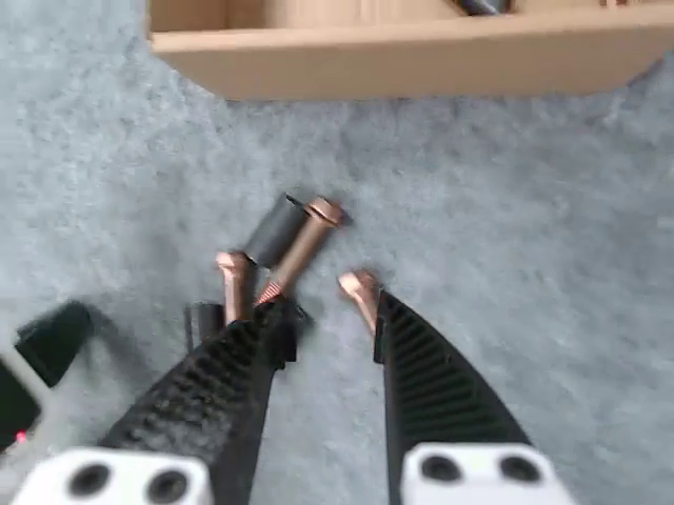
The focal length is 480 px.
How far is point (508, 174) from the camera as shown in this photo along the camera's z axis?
205mm

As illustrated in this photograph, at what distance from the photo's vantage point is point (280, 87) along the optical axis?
0.684 ft

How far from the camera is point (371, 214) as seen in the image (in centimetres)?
21.8

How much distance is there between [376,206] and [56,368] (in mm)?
160

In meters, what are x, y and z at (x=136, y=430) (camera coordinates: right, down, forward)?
(-0.034, 0.033, 0.085)

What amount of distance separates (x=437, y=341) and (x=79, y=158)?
218 millimetres

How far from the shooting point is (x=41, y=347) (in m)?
0.209

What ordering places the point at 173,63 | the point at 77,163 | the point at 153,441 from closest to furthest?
the point at 153,441, the point at 173,63, the point at 77,163

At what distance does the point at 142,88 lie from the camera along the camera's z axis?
240mm

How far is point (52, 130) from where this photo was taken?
0.253m

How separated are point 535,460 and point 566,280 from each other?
5.51 inches

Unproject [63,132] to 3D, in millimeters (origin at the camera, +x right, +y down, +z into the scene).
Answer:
(-139, -60, 251)

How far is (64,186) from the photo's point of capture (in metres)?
0.253

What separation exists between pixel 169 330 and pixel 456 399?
7.21 inches

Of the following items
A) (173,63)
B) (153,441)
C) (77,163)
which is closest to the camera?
(153,441)

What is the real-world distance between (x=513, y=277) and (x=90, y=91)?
226 millimetres

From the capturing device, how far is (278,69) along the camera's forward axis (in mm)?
188

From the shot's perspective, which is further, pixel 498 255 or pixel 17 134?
pixel 17 134

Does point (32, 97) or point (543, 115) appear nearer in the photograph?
point (543, 115)

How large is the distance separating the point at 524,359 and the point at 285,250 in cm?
11.4

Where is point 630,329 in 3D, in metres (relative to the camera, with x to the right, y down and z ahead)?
(0.122, 0.034, 0.196)

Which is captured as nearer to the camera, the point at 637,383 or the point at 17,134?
the point at 637,383

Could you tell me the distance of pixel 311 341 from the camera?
0.226 meters
